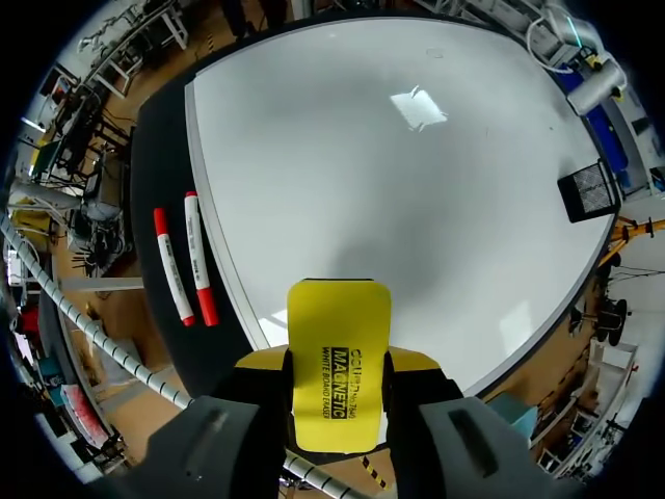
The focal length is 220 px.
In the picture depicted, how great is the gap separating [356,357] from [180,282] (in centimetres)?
20.3

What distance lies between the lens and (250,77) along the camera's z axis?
209mm

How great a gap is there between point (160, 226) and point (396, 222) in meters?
0.257

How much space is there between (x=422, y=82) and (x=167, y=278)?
15.23 inches

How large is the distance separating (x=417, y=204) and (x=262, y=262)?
15.2 centimetres

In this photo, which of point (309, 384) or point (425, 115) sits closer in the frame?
point (309, 384)

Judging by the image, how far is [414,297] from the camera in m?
0.185

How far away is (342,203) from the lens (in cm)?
19.2

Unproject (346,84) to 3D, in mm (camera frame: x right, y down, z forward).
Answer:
(10, -203, 204)

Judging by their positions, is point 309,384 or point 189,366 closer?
point 309,384

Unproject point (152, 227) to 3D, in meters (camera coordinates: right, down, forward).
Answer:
(-0.232, -0.034, 0.199)

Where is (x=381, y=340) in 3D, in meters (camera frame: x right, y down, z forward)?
(0.020, 0.038, 0.092)

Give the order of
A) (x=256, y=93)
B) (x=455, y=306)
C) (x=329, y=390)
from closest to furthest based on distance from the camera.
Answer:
(x=329, y=390), (x=455, y=306), (x=256, y=93)

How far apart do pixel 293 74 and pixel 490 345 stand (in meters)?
0.401

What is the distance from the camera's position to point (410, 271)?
187mm

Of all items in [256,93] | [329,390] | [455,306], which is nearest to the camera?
[329,390]

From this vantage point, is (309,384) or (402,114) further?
(402,114)

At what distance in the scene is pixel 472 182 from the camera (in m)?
0.193

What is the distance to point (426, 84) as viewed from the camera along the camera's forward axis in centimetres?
20.4

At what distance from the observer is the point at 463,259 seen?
7.37 inches

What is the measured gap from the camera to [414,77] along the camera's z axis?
0.671 feet

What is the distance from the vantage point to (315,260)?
0.188m
